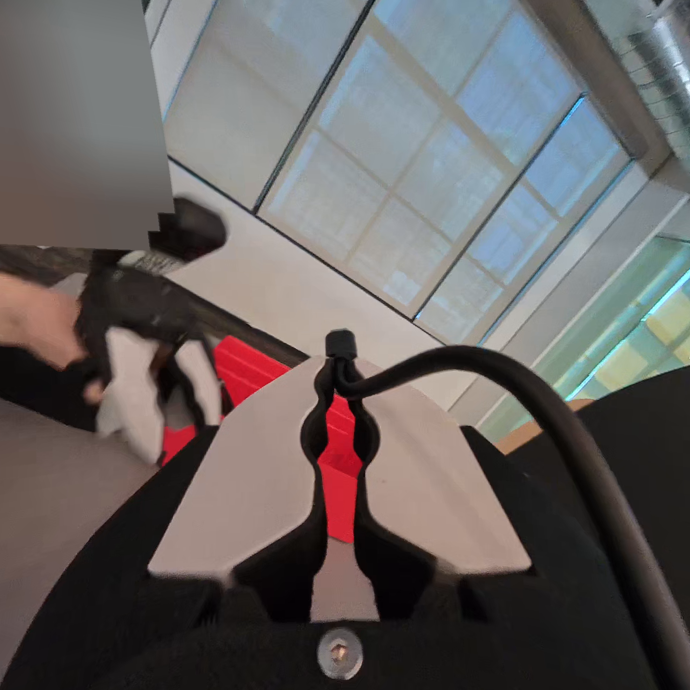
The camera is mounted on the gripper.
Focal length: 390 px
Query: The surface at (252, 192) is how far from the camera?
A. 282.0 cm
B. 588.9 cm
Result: A. 282.0 cm
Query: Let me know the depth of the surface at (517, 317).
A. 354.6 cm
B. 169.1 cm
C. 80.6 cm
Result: A. 354.6 cm
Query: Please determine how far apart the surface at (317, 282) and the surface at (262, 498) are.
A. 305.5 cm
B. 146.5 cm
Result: A. 305.5 cm
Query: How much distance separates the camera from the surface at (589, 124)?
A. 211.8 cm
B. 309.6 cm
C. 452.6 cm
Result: B. 309.6 cm
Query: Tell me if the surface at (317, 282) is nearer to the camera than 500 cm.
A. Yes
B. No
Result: A. Yes
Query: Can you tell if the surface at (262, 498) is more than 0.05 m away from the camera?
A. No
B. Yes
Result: B. Yes
